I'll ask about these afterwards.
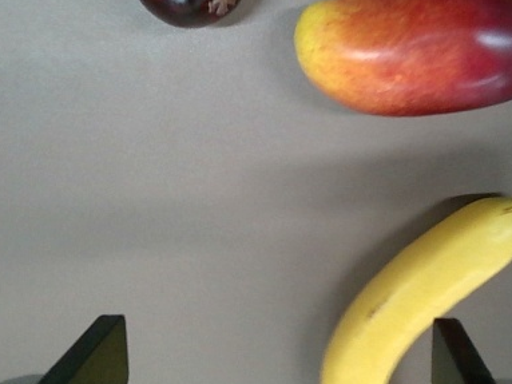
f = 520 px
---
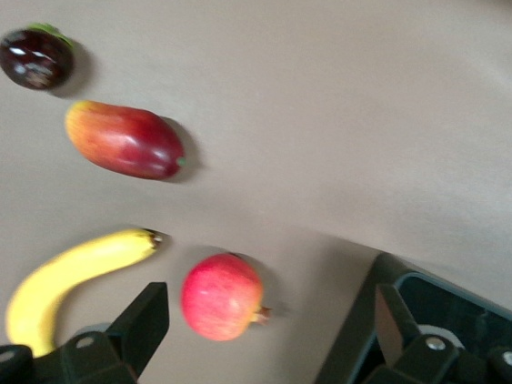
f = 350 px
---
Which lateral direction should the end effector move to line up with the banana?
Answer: Left.
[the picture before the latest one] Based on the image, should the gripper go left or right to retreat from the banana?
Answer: Left.
